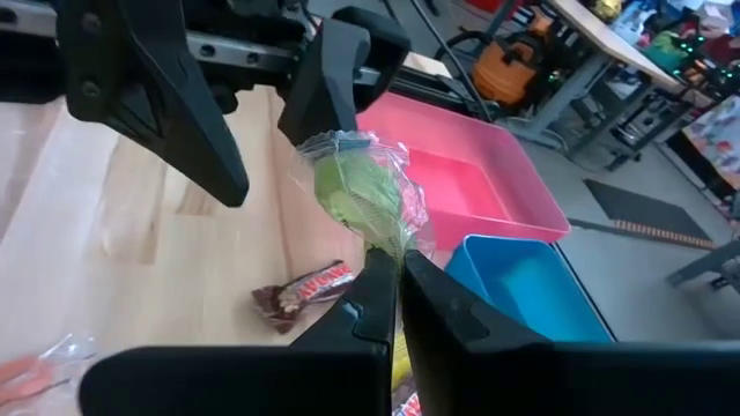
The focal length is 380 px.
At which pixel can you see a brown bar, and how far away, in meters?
[303, 288], 0.284 meters

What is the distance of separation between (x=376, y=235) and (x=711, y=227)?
453.6 cm

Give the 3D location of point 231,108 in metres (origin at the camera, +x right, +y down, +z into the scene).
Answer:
(-0.068, -0.049, 0.188)

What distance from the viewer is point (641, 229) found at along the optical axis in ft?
8.914

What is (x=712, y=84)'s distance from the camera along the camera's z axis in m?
2.800

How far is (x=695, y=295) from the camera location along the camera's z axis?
2.411m

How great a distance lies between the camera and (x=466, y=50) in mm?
3430

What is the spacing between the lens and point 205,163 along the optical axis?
0.114 meters

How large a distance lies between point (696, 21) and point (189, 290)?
3.820 meters

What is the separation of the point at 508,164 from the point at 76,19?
51.2 centimetres

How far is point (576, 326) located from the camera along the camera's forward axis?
356mm

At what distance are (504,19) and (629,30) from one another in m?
0.959

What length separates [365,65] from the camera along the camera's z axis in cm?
21.0

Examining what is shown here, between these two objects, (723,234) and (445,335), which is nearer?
(445,335)

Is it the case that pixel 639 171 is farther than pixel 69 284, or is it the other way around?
pixel 639 171

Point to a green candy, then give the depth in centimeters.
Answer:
[361, 193], 11.4 centimeters

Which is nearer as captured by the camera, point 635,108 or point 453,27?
point 635,108

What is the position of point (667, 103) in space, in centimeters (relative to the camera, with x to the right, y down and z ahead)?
(257.2, -88.3, 321.3)

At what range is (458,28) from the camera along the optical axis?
3723mm
